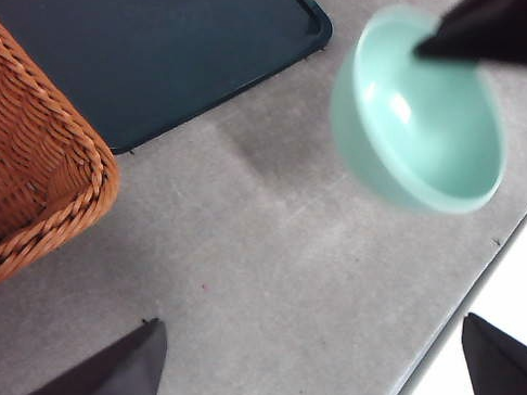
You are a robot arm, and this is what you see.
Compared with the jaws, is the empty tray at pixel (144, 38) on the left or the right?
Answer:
Left, I think.
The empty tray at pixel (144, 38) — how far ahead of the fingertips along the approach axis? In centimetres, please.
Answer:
Approximately 31.4 centimetres.
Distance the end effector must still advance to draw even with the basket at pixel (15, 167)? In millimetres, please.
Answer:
194 millimetres.
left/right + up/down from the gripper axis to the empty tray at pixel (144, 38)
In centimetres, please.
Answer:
Move the gripper 13.8 centimetres to the left and 6.2 centimetres up.
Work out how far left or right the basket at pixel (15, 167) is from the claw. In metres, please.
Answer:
Should be 0.189 metres to the left.
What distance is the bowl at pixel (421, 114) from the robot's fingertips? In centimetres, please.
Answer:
It measures 27.6 centimetres.
